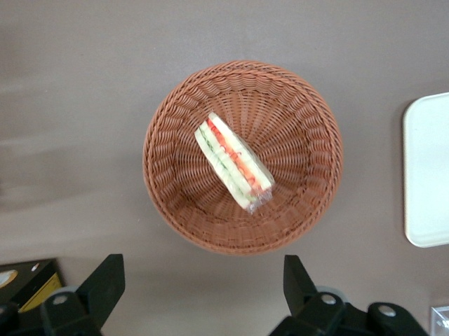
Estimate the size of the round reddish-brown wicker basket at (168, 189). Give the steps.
True size ≈ 29.1 cm
Opposite edges: (172, 227), (312, 88)
Apparent size = √((312 - 172)² + (227 - 88)²) = 197 px
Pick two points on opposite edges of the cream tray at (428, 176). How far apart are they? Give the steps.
True size ≈ 26.7 cm
Opposite edges: (425, 96), (425, 247)
Apparent size = 247 - 96 = 151 px
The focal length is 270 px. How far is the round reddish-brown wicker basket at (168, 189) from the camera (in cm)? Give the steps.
Distance = focal length × true size / apparent size = 270 × 29.1 / 197 = 39.9 cm
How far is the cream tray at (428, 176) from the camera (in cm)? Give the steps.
Distance = focal length × true size / apparent size = 270 × 26.7 / 151 = 47.7 cm
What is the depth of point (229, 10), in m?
0.394
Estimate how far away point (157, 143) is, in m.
0.398
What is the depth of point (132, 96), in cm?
42.5
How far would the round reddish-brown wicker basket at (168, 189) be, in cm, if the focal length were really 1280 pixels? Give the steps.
Distance = focal length × true size / apparent size = 1280 × 29.1 / 197 = 189.1 cm
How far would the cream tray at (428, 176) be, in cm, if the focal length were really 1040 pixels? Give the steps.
Distance = focal length × true size / apparent size = 1040 × 26.7 / 151 = 183.9 cm
